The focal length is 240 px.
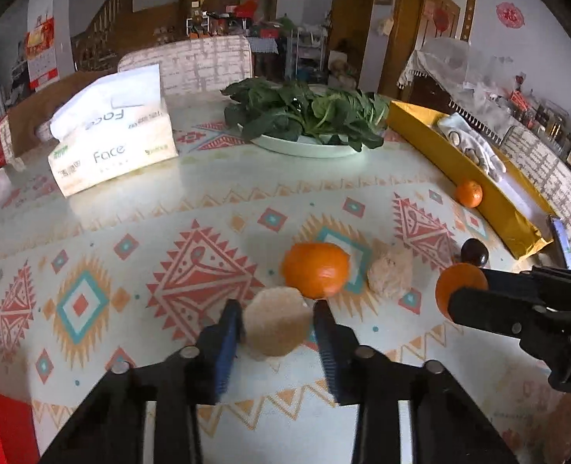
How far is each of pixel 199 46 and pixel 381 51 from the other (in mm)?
2472

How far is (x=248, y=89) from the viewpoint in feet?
0.854

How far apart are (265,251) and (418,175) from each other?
0.214m

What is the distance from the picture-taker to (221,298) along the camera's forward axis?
131 millimetres

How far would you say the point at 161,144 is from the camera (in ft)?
0.665

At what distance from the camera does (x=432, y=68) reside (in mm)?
1039

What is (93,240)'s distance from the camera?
14.7 centimetres

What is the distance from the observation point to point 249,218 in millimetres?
175

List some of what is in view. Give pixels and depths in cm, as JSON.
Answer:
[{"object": "pale tan round fruit", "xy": [276, 321], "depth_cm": 10.6}, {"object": "loose orange", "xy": [315, 269], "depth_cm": 11.5}]

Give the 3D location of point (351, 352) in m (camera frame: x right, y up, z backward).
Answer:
(0.025, -0.044, -0.078)

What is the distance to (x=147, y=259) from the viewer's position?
0.467 ft

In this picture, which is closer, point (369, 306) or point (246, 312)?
point (246, 312)

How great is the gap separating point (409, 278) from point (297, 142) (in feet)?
0.567

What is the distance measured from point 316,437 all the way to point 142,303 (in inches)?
4.85

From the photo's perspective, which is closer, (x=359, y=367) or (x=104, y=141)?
(x=359, y=367)

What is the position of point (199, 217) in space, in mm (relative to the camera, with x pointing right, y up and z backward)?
(-64, 11, -171)

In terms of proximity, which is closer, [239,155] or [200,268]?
[200,268]

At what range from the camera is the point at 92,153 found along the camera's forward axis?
0.164 metres
